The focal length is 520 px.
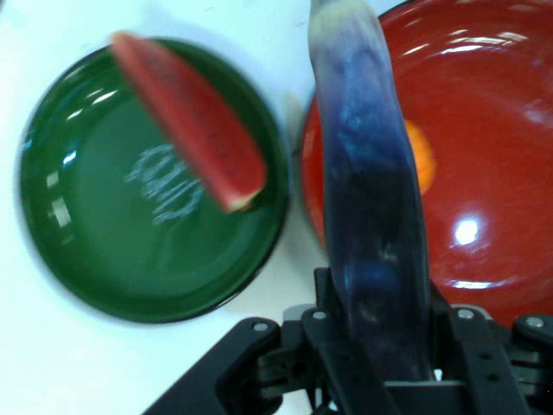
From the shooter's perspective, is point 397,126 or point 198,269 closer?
point 397,126

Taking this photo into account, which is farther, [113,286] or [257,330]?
[113,286]

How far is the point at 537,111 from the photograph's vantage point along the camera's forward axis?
0.383m

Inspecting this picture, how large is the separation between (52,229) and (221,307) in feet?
0.493

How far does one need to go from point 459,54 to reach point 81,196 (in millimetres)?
318

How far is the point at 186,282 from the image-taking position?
413 millimetres

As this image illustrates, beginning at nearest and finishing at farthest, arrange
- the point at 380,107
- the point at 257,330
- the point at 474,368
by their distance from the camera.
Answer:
the point at 474,368, the point at 257,330, the point at 380,107

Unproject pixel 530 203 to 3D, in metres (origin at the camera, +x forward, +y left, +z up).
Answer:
(0.379, -0.182, 0.002)

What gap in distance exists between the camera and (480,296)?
379mm

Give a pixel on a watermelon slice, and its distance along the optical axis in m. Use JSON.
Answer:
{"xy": [194, 120], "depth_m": 0.348}

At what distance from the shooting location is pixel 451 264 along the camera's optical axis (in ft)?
1.267

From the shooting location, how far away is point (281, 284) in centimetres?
41.0

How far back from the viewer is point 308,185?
0.383 metres

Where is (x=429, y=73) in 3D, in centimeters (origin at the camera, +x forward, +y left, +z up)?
(39.8, -11.6, 10.1)

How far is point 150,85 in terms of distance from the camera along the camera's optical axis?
34.8 cm

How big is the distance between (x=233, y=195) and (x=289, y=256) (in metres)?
0.105

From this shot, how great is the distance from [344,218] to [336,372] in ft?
0.181

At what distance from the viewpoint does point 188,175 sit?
42.2 centimetres
